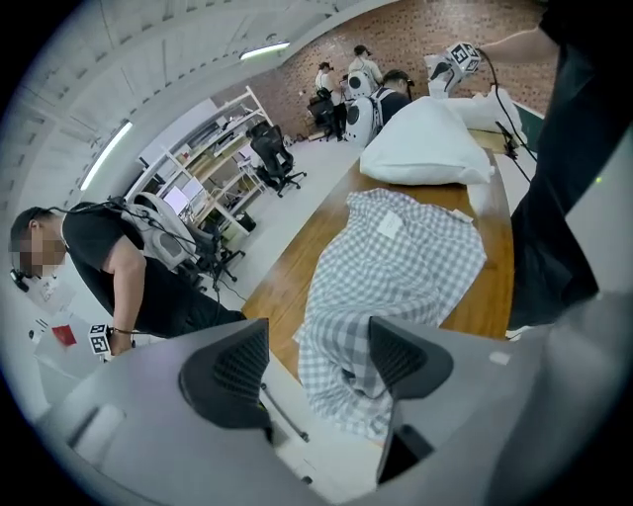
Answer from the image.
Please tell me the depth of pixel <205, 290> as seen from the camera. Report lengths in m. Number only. 1.685
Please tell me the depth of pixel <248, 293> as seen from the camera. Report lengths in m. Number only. 1.431
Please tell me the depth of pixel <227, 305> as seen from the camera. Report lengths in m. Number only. 1.418
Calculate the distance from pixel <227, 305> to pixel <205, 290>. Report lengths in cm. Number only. 60.1
